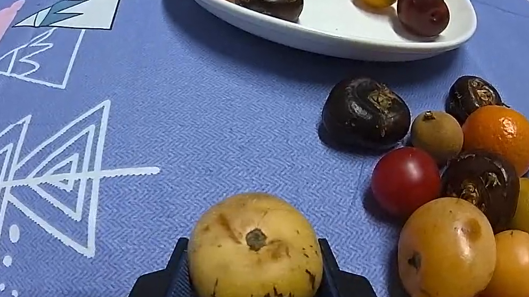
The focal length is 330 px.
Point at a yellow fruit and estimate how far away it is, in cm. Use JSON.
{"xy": [253, 252], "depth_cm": 9.2}
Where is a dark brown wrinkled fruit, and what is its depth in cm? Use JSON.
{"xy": [479, 178], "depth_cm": 12.0}
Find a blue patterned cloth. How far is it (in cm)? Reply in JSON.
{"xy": [67, 115], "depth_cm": 16.1}
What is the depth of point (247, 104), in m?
0.171
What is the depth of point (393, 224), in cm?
13.8
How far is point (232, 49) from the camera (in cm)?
19.6
